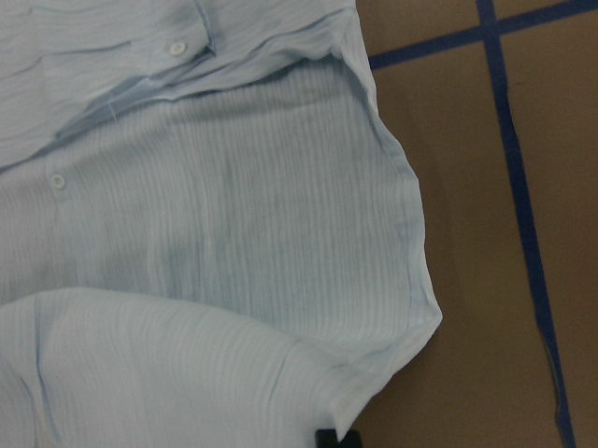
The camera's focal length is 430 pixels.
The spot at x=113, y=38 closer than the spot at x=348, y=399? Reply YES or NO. NO.
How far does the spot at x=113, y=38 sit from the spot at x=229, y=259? 19.9 cm.
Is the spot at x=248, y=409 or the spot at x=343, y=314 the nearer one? The spot at x=248, y=409.
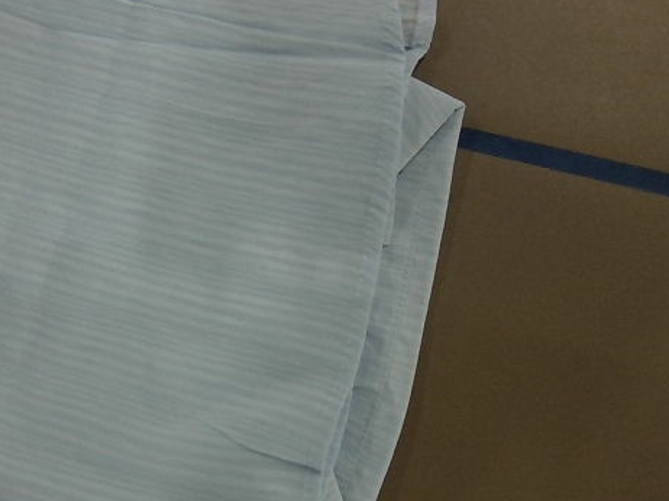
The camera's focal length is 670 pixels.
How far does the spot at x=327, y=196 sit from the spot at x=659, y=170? 14.5 cm.
